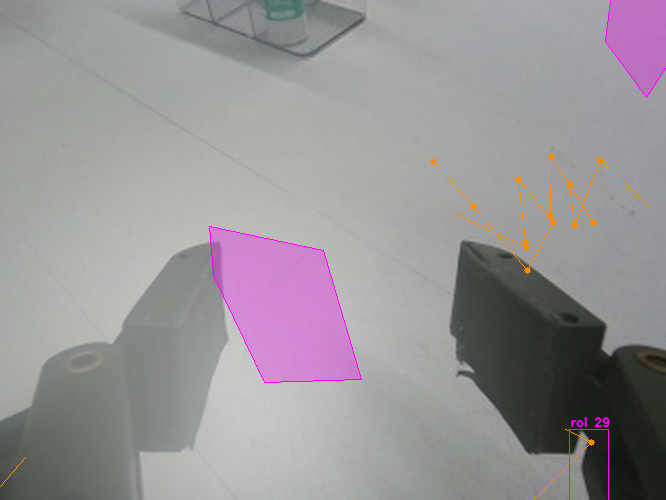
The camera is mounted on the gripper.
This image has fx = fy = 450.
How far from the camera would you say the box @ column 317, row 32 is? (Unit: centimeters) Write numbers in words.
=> Twenty-seven centimetres
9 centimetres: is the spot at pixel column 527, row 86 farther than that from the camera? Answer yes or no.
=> Yes
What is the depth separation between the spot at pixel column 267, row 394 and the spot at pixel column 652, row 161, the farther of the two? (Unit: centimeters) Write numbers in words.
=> Five centimetres
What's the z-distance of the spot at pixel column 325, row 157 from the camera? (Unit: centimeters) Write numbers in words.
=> Twenty-one centimetres
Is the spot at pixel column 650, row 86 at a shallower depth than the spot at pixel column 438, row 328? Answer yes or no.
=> No
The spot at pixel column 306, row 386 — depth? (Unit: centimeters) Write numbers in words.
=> Fourteen centimetres
